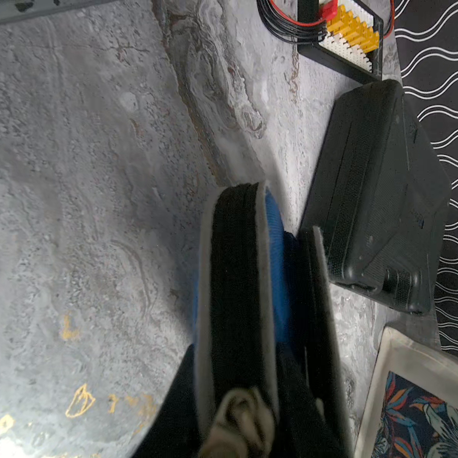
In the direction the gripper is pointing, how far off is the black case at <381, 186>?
0.158 m

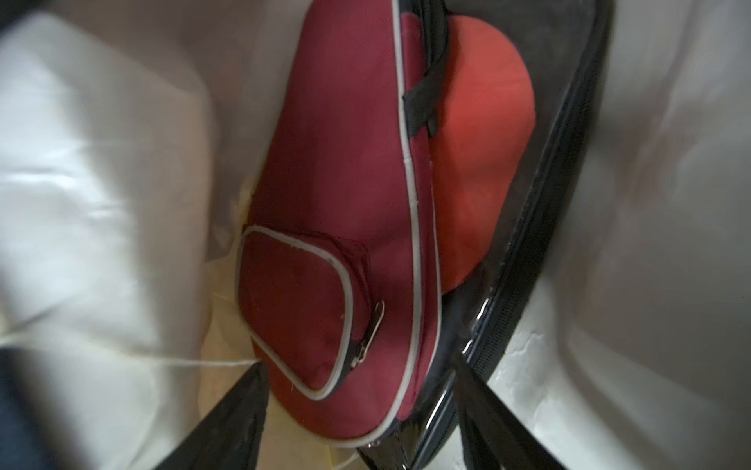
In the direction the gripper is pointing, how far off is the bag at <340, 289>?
0.058 m

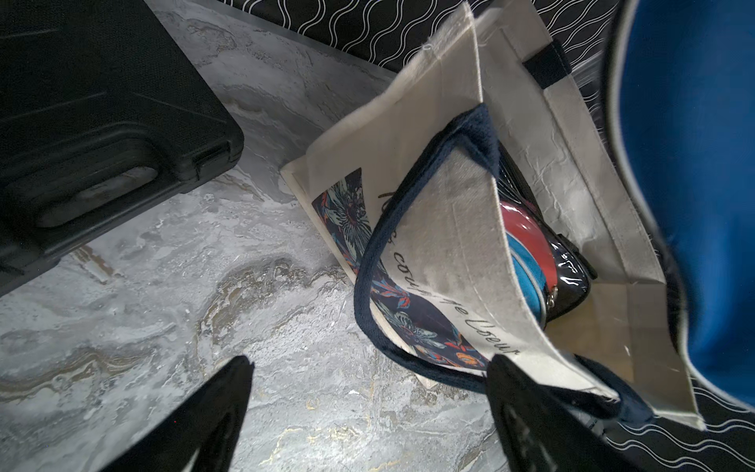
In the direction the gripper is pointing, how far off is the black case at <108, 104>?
0.151 m

